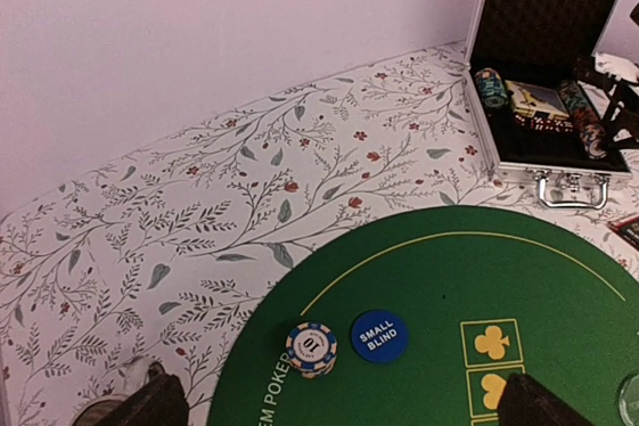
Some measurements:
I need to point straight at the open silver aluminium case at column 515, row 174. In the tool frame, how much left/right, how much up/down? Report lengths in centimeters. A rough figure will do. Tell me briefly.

The gripper should go 21 centimeters right and 7 centimeters down.

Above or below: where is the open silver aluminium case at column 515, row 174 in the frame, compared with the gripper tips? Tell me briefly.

The open silver aluminium case at column 515, row 174 appears above the gripper tips in the frame.

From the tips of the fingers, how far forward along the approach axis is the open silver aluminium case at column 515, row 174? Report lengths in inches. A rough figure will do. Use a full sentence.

In the gripper's forward direction, the gap from the tips to the open silver aluminium case at column 515, row 174 measures 14 inches.

